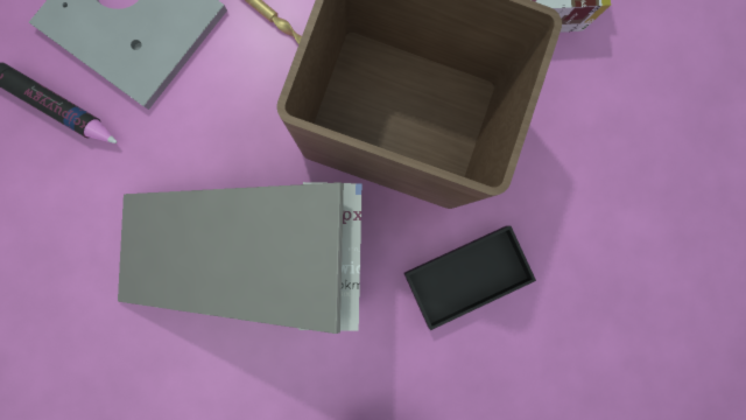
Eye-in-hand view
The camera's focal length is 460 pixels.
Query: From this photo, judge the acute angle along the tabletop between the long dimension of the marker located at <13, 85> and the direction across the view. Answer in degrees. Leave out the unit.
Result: 31
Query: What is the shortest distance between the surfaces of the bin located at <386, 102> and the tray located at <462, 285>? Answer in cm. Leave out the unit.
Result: 3.1
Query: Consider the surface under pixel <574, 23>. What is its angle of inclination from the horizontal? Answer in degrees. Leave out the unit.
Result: 90
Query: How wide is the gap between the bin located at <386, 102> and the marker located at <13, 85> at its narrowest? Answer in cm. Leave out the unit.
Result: 14.3
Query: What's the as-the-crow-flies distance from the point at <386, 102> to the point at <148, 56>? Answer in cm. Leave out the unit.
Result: 19.4
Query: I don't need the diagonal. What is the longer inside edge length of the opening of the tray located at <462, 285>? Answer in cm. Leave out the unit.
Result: 8.9
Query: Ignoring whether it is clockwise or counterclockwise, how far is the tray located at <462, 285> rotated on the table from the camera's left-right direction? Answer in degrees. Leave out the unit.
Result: 24
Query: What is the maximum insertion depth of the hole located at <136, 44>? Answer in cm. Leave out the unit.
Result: 0.6
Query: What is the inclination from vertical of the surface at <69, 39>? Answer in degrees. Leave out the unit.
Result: 90
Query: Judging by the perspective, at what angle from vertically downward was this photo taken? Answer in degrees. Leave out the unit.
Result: 4
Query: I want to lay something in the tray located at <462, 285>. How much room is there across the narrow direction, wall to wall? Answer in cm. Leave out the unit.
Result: 4.4
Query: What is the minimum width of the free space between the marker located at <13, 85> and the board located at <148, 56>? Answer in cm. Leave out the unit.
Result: 2.8
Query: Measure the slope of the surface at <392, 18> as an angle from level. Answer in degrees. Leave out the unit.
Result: 90
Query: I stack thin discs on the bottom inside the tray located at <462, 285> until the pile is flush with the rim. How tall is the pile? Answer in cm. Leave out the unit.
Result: 1.1
